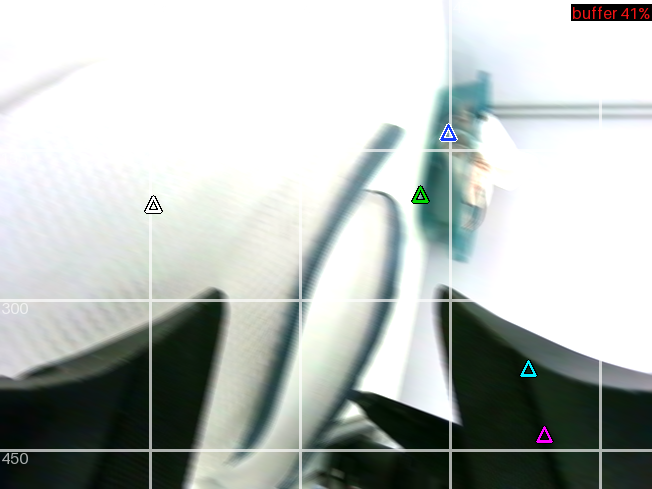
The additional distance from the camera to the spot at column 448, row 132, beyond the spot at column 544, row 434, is 69.6 centimeters.
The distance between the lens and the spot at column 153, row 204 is 14.0 centimeters.
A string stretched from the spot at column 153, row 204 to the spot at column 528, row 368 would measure 12.5 centimeters.
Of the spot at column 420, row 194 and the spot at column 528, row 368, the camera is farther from the spot at column 420, row 194.
